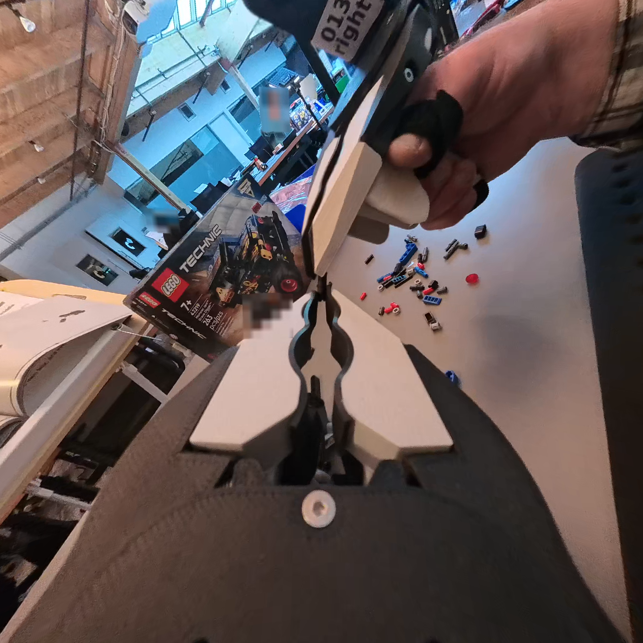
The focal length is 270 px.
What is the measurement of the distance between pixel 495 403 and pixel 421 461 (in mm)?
159

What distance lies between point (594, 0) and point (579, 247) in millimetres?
145

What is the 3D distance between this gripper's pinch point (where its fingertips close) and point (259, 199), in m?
0.350

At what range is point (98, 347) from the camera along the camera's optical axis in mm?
315

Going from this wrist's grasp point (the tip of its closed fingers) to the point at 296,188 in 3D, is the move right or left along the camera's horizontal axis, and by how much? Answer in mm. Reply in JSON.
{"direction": "left", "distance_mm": 55}

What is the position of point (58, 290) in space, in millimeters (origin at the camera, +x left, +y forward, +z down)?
(383, 392, -45)

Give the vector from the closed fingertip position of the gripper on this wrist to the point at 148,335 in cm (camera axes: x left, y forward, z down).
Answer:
(92.2, 128.4, 9.1)

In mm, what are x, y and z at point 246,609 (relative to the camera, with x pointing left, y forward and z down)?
(11, 39, 41)

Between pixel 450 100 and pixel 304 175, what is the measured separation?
55.9cm

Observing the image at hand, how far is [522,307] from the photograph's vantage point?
0.700 feet

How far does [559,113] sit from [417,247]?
0.624 feet

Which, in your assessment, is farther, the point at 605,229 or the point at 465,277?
the point at 465,277

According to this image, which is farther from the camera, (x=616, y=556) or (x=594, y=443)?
(x=594, y=443)

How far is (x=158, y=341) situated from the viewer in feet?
7.097

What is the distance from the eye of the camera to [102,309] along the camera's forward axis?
0.359 m

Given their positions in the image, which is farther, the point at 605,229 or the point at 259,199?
the point at 259,199

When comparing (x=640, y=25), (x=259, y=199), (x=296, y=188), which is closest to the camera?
(x=640, y=25)

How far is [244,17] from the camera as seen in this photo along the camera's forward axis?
15.799ft

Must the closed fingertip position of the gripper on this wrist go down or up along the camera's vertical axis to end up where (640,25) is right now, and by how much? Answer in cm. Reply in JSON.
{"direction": "up", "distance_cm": 13.0}

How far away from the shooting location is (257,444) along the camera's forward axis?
0.065m

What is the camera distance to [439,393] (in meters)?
0.077

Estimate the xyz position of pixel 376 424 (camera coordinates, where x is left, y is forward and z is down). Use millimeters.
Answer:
(-14, 68, 26)

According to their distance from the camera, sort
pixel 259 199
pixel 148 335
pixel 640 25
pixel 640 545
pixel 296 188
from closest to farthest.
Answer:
pixel 640 545, pixel 640 25, pixel 259 199, pixel 296 188, pixel 148 335

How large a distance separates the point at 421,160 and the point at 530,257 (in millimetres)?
169

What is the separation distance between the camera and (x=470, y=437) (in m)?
0.065

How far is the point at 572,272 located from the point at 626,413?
117mm

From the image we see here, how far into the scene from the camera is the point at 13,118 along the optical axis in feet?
12.395
